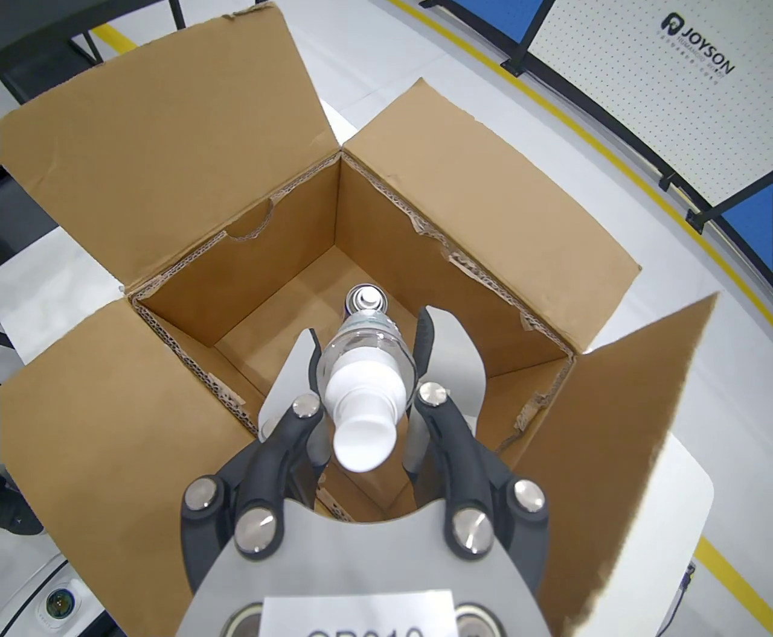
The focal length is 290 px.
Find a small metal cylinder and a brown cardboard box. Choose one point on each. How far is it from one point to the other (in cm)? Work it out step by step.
Small metal cylinder: pixel (366, 295), depth ≈ 29.4 cm
Brown cardboard box: pixel (200, 173), depth ≈ 21.7 cm
Offset across the image ≈ 15.2 cm
Depth offset = 29.4 − 21.7 = 7.7 cm
Straight-line distance = √(offset across the image² + depth offset²) = √(15.2² + 7.7²) = 17.0 cm
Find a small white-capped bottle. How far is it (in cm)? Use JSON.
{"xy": [366, 370], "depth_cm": 8.6}
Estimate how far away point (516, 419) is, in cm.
24.7
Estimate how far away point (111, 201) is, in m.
0.187
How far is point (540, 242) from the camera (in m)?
0.276
